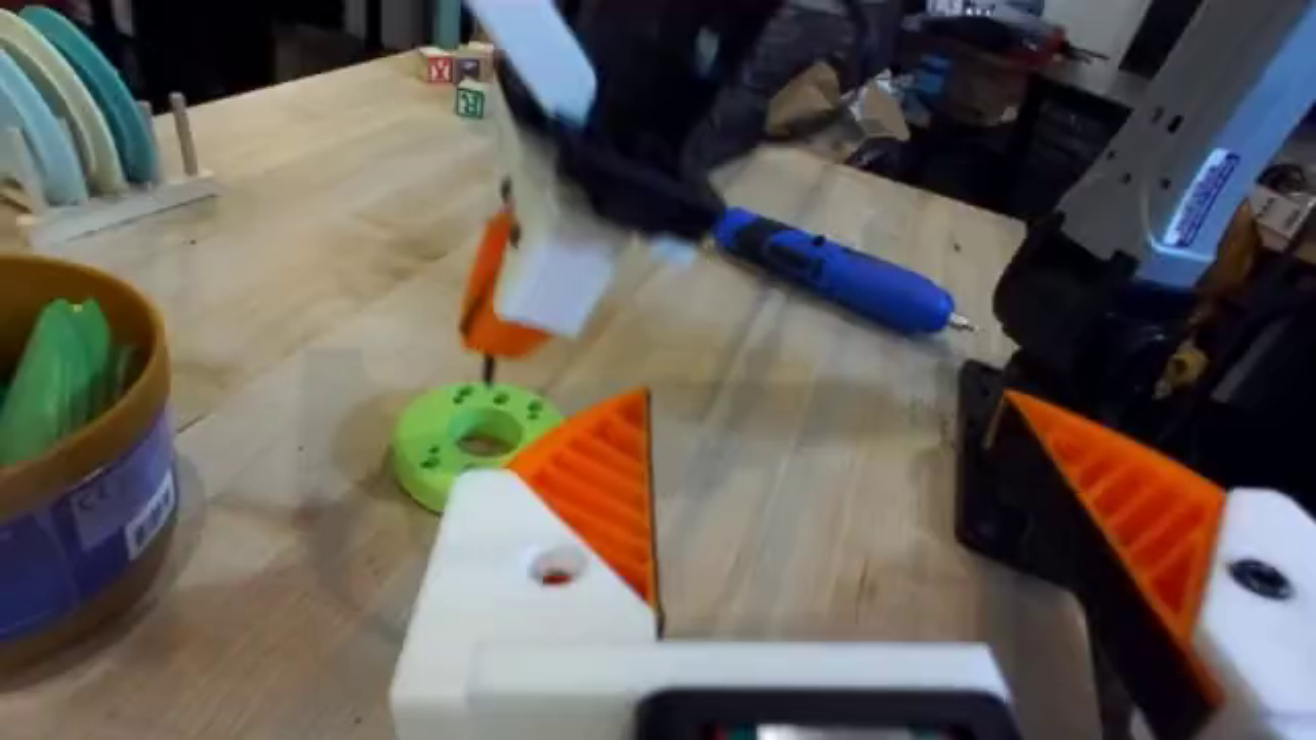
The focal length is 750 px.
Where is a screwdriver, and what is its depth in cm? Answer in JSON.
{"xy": [833, 270], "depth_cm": 59.7}
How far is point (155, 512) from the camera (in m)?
0.27
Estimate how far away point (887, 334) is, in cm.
59.5
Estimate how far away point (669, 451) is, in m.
0.43
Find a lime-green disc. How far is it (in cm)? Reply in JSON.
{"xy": [476, 440], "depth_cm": 40.1}
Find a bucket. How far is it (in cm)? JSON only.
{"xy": [72, 484], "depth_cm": 22.9}
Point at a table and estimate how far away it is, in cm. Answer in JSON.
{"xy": [823, 434], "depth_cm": 47.0}
